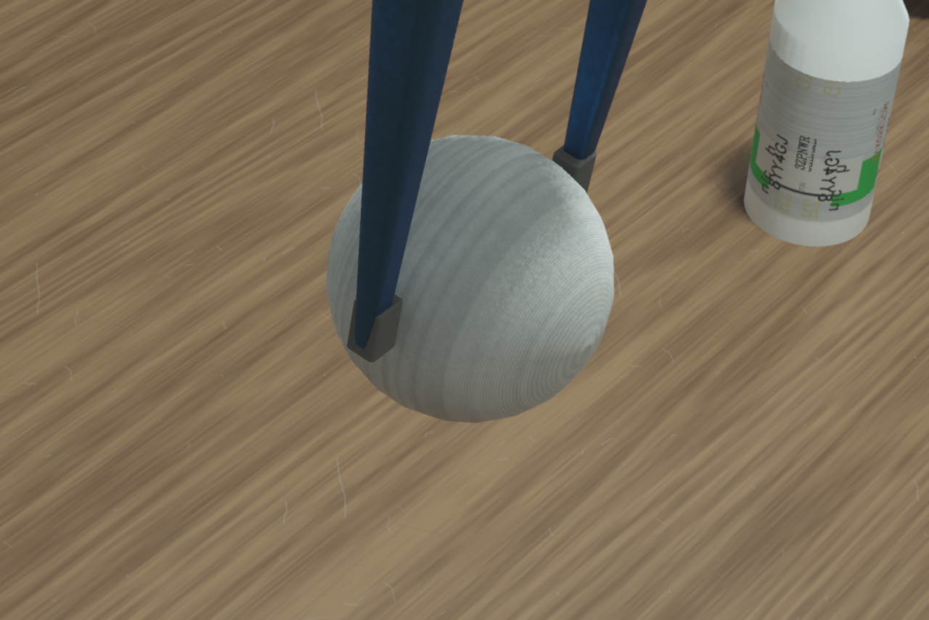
The camera depth at the spot at pixel x=2, y=41 is 1111 millimetres.
Measured from the camera, the closer of the spot at pixel x=315, y=335 and the ball near x=485, y=283 is the ball near x=485, y=283.
Judging by eye, the spot at pixel x=857, y=89 is 956 millimetres from the camera.
Of the spot at pixel x=580, y=342 and the spot at pixel x=806, y=186, the one with the larger depth is the spot at pixel x=806, y=186.
The distance of the spot at pixel x=806, y=186 from the ball near x=485, y=283 is about 536 millimetres.
The depth of the spot at pixel x=329, y=331 is 957 millimetres.
The spot at pixel x=512, y=231 sits 482 millimetres from the camera.
The Euclidean distance from the spot at pixel x=315, y=335 to the spot at pixel x=857, y=89 measures 258 millimetres.
